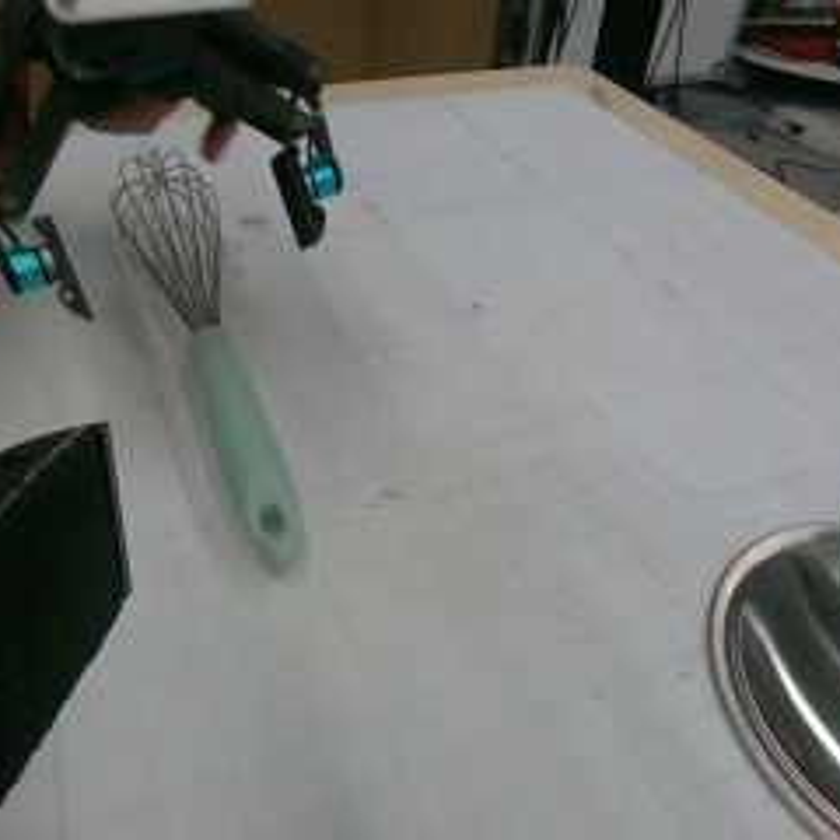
1. After mirroring the image top-to-bottom, is the pale green handle on the left or right side?
left
2. If the robot turns its camera a little to the right, does the pale green handle move toward the middle of the view?
no
